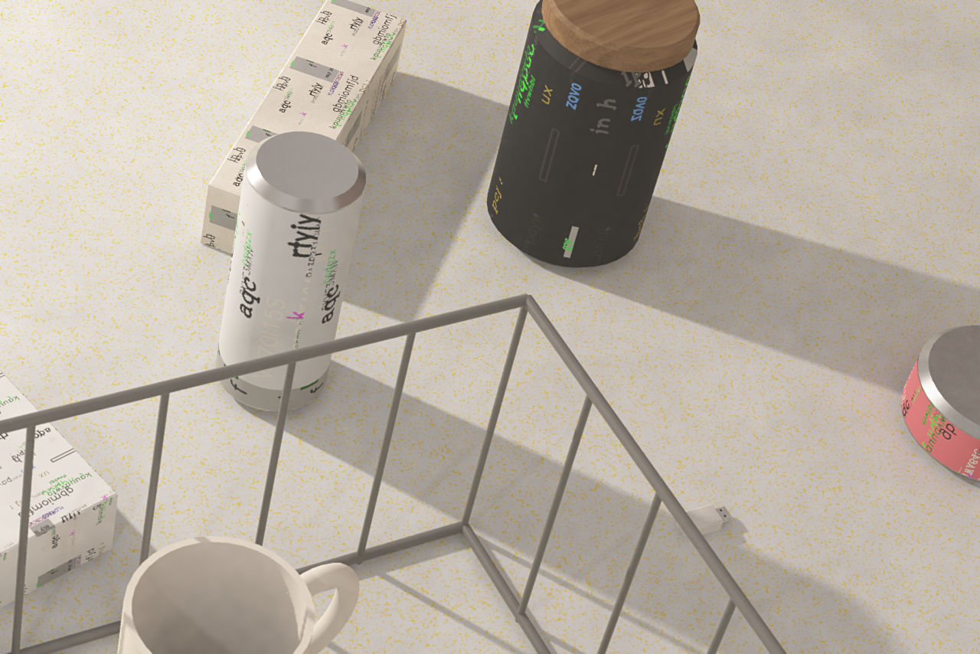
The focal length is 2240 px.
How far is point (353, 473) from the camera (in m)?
1.04
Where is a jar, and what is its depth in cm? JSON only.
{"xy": [590, 125], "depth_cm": 109.3}
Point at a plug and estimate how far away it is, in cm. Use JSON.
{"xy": [708, 518], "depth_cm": 104.8}
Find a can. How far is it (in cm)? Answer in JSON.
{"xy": [289, 263], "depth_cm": 98.3}
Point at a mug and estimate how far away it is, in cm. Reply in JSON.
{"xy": [231, 601], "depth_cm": 91.4}
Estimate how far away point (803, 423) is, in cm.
111.6
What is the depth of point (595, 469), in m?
1.07
